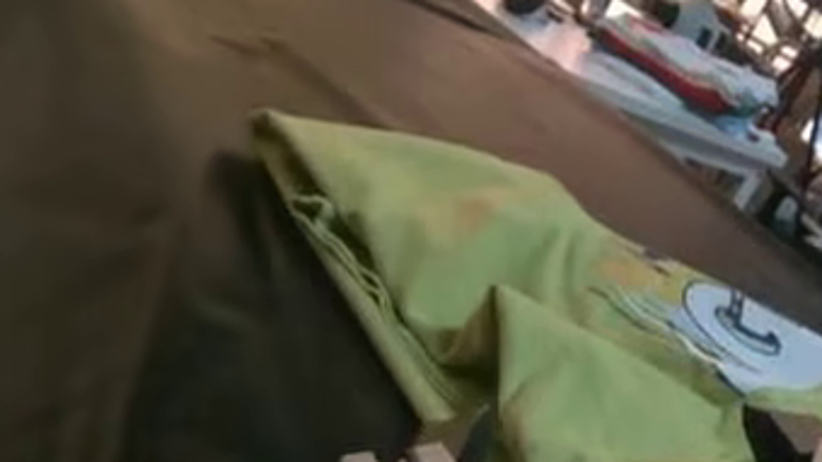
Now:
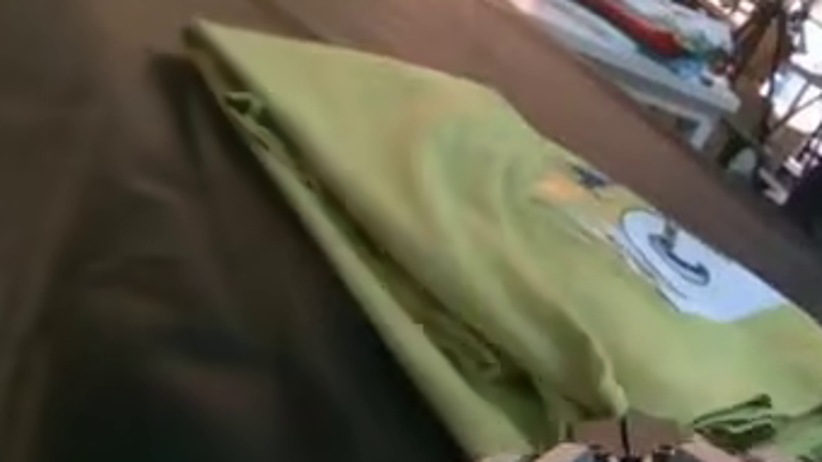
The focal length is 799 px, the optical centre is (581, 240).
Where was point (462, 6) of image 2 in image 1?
[513, 74]
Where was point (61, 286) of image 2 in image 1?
[135, 435]
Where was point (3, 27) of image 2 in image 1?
[79, 138]
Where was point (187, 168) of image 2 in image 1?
[255, 285]
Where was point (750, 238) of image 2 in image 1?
[809, 318]
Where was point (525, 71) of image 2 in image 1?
[577, 143]
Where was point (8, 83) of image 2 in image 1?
[83, 200]
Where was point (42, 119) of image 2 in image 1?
[115, 239]
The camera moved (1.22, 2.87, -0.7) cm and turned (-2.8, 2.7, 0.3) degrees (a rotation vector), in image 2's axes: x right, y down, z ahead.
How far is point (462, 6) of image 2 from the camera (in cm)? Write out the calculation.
Match in image 1: (513, 74)
Lens distortion: small
With the camera's turn undone = (513, 74) rotated by (2.8, -2.7, -0.3) degrees = (473, 32)
Disparity in y = 32 - 6 = 26 px
Pixels from centre = 32 - 240 = -208 px
Depth = (focal length * move down - pixels from centre * move ahead) / disparity = (799 * 2.87 - (-208) * (-0.7)) / 26 = (2293.13 - 145.6) / 26 = 2147.53 / 26 = 82.6 cm
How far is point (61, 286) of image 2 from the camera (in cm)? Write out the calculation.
Match in image 1: (135, 435)
Lens distortion: small
With the camera's turn undone = (135, 435) rotated by (2.8, -2.7, -0.3) degrees = (90, 401)
Disparity in y = 401 - 286 = 115 px
Pixels from centre = 401 - 240 = 161 px
Depth = (focal length * move down - pixels from centre * move ahead) / disparity = (799 * 2.87 - 161 * (-0.7)) / 115 = (2293.13 - (-112.7)) / 115 = 2405.83 / 115 = 20.9 cm
